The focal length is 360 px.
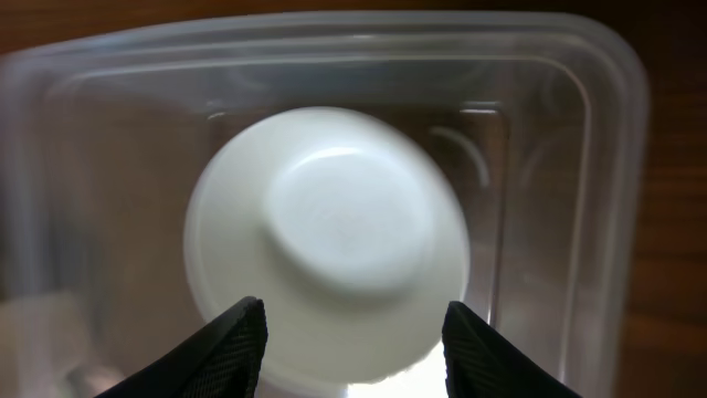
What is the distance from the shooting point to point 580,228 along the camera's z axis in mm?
166

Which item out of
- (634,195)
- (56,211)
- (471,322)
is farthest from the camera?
(56,211)

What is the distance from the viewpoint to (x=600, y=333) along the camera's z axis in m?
0.171

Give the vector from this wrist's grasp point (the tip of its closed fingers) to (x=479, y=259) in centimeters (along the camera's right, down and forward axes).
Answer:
(6.6, -0.4, 8.6)

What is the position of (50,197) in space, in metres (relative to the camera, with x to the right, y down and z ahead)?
(-0.215, 0.000, 0.254)

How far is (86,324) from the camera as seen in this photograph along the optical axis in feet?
0.873

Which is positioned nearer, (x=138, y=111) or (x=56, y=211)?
(x=138, y=111)

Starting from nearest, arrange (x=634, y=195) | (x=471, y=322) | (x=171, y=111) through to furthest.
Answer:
1. (x=471, y=322)
2. (x=634, y=195)
3. (x=171, y=111)

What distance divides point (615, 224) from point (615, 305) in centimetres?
3.9

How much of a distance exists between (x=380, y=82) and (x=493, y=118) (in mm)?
57

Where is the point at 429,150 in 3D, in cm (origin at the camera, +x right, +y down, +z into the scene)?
(3.9, -2.3, 17.8)

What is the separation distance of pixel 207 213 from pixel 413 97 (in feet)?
0.383

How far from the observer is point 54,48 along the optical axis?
0.230 metres

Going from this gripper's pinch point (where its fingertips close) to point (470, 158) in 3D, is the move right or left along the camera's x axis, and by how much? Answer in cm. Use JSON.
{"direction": "right", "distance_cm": 5.8}

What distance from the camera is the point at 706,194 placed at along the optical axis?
0.496 ft

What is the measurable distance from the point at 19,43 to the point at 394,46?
0.252 meters

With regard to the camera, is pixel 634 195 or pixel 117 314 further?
pixel 117 314

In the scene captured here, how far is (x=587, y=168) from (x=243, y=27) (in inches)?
7.32

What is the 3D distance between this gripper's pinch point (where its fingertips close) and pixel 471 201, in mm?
107

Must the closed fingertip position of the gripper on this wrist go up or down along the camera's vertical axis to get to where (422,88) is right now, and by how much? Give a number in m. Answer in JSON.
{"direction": "up", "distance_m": 0.088}

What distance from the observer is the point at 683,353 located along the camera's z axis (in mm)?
163

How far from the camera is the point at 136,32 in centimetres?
21.2

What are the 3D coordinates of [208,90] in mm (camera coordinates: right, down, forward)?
(-82, -62, 205)

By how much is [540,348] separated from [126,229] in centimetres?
26.0

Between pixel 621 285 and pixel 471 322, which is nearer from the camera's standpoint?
pixel 471 322

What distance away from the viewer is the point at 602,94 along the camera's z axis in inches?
6.10

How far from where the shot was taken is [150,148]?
0.733 ft
